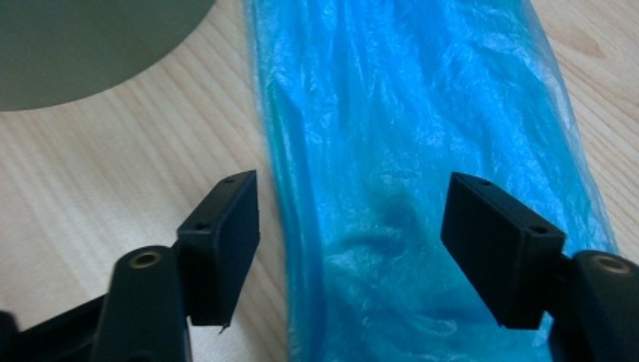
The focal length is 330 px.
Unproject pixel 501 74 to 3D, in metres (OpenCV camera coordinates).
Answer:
(0.075, -0.044, 0.134)

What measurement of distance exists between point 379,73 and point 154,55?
89mm

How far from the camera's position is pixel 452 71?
0.438 feet

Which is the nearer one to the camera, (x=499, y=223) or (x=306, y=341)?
(x=499, y=223)

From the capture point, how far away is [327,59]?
13.2 cm

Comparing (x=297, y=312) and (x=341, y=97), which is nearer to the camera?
(x=297, y=312)

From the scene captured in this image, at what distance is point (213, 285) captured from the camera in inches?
2.60

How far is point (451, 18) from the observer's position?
14.0 centimetres

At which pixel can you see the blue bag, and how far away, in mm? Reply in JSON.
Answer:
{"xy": [407, 151], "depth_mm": 124}

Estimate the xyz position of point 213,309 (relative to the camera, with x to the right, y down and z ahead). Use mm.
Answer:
(-22, 27, 67)

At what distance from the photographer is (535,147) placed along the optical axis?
0.13 metres

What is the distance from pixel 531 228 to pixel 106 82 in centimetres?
14.4

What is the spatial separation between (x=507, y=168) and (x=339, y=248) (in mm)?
71

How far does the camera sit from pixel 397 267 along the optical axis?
4.43 inches

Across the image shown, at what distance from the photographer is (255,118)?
12.5 centimetres

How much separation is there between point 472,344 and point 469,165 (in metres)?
0.06

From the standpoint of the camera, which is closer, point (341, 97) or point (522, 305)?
point (522, 305)

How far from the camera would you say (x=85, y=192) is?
115mm
